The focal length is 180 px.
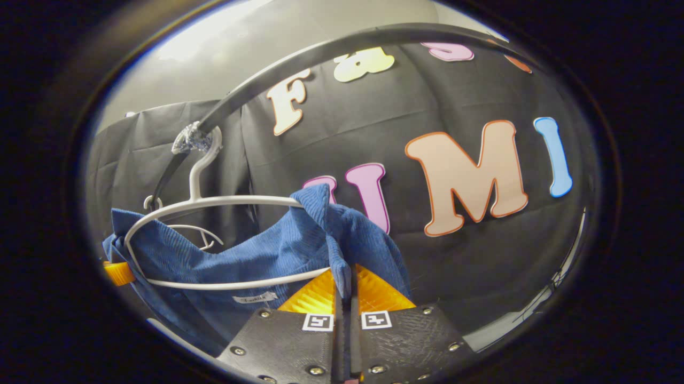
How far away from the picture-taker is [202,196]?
1.852 ft

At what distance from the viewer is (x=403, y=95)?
405 millimetres

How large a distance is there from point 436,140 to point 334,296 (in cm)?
44.7

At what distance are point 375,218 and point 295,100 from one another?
0.613 metres

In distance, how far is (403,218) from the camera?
460 mm

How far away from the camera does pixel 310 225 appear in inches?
5.72

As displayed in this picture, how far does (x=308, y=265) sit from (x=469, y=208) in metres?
0.433

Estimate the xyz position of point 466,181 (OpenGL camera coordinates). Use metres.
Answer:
(0.316, 0.043, -0.359)

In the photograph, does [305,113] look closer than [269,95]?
Yes

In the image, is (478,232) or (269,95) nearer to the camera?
(478,232)

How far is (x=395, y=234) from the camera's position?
47.9 centimetres

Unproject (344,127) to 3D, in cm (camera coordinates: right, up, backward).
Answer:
(0.2, 24.3, -49.9)

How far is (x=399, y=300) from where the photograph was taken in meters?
0.081

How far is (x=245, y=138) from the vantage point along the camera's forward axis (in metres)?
0.761

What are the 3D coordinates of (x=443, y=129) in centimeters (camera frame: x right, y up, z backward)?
(26.5, 20.1, -36.9)

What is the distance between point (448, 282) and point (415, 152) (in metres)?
0.475

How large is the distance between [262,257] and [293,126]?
1.981ft

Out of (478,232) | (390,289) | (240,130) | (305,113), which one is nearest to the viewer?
(390,289)

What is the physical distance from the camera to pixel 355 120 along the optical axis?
18.92 inches

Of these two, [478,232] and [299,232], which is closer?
[299,232]

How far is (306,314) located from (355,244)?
8.6 cm

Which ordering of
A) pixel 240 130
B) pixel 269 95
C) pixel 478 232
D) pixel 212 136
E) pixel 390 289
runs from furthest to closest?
pixel 240 130 → pixel 269 95 → pixel 478 232 → pixel 212 136 → pixel 390 289

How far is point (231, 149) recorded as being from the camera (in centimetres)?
71.0
